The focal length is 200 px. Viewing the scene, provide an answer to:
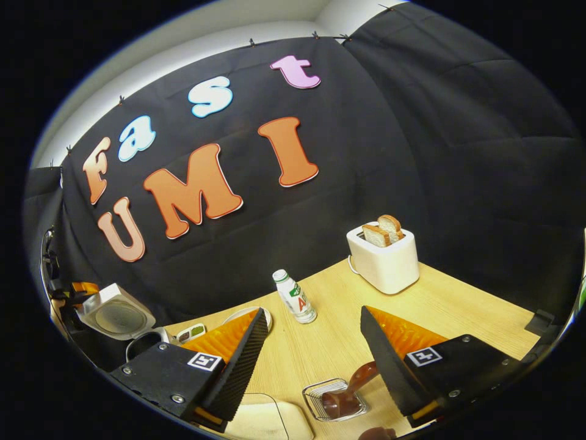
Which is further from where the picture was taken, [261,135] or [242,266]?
[242,266]

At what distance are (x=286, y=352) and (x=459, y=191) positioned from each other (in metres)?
0.901

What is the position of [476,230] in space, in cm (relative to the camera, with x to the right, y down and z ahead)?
(76.7, 4.7, 54.8)

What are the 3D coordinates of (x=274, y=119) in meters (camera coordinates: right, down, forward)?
(-0.083, -0.456, 0.688)

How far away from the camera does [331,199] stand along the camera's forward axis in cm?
77.7

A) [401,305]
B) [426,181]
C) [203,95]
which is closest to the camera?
[401,305]

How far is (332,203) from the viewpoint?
2.563 ft

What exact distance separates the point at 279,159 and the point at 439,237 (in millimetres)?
852

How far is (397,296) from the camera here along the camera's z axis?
420 millimetres

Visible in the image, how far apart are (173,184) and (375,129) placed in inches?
35.74

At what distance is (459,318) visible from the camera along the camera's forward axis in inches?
9.36

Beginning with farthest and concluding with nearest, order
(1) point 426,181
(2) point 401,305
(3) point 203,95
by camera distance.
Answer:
(1) point 426,181, (3) point 203,95, (2) point 401,305

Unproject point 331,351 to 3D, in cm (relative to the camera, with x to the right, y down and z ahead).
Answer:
(7.9, 33.3, 33.9)

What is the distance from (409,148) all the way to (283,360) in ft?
3.545

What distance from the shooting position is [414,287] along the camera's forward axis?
413 mm

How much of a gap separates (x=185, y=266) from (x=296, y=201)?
567 millimetres

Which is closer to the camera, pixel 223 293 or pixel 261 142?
pixel 261 142

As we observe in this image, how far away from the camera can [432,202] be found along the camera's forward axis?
77.4cm

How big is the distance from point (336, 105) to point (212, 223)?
0.768 metres

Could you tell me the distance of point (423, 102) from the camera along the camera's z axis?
54.5cm

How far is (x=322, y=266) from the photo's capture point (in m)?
0.818

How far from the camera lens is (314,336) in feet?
1.345

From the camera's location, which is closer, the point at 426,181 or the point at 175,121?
the point at 175,121
